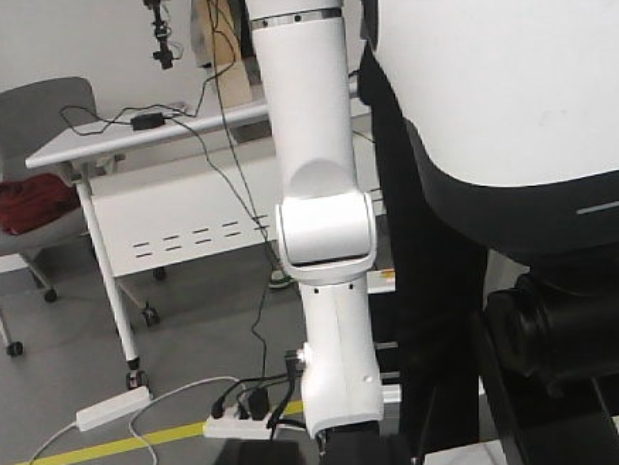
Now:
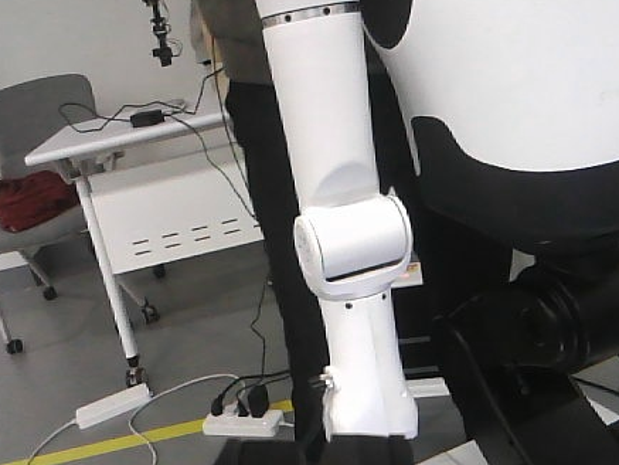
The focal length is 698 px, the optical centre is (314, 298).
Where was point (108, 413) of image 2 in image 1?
[108, 415]
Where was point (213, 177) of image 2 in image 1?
[213, 180]
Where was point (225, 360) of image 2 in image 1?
[226, 363]
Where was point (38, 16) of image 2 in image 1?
[40, 19]
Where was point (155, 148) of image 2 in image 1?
[155, 150]
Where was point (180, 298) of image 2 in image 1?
[181, 300]
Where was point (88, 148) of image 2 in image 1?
[89, 150]
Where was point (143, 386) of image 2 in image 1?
[144, 388]
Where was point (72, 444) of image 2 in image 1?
[73, 447]
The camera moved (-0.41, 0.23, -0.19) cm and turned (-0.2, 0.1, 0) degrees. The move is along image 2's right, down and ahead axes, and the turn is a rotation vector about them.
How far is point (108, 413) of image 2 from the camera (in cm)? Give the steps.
Same point in image 1: (108, 415)
Lens distortion: small
Corrected for the turn = (108, 415) rotated by (0.2, -0.1, 0) degrees = (107, 413)
Shift in x = 107 - 108 = -1 px, too small to triangulate
Depth by eye ≈ 219.5 cm
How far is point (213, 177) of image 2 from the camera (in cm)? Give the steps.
Same point in image 1: (213, 180)
Lens distortion: small
Corrected for the turn = (213, 180) rotated by (0.2, -0.1, 0) degrees = (212, 177)
Shift in x = 212 - 213 = -1 px, too small to triangulate
Depth by eye ≈ 220.9 cm
